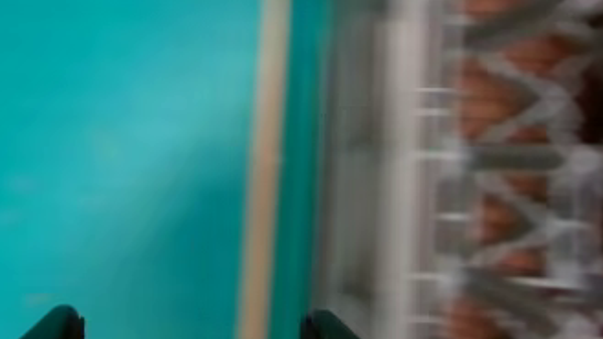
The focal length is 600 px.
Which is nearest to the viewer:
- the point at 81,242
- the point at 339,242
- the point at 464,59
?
the point at 339,242

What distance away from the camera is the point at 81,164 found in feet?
0.860

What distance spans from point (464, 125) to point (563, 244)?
67 mm

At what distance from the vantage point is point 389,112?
18.8 centimetres

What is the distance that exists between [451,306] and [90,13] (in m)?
0.213

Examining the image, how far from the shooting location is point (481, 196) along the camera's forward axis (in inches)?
11.31

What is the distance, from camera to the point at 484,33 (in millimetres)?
284

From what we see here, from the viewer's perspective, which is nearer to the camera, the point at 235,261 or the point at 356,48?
the point at 356,48

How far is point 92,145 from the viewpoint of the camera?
0.263m

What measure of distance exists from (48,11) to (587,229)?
0.263 metres

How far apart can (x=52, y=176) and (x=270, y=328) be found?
0.121m

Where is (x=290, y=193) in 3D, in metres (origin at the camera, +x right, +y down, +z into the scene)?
(-0.006, 0.010, 0.274)

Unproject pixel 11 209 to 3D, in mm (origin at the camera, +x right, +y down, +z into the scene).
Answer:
(-133, 19, 257)

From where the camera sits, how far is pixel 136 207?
0.876 feet

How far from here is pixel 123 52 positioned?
0.868ft

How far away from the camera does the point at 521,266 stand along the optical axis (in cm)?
29.0

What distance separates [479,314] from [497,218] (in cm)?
4.4

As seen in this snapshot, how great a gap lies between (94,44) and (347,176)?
0.130 metres

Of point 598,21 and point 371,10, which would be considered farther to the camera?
point 598,21

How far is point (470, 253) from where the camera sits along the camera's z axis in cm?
28.6

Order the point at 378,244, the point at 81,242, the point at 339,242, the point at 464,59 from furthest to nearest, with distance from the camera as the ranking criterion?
the point at 464,59
the point at 81,242
the point at 339,242
the point at 378,244

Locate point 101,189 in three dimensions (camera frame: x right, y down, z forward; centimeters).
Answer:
(-9.2, 1.0, 26.4)
